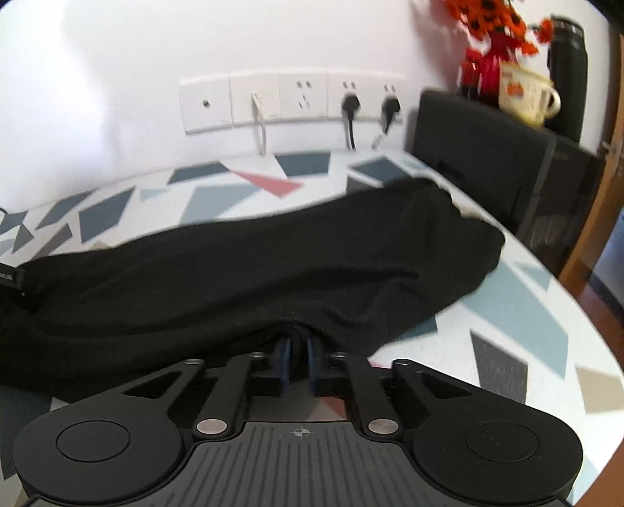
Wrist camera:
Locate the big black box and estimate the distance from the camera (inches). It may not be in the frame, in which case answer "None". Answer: (503, 164), 12.2 in
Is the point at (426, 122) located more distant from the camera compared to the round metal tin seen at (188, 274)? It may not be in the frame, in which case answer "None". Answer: None
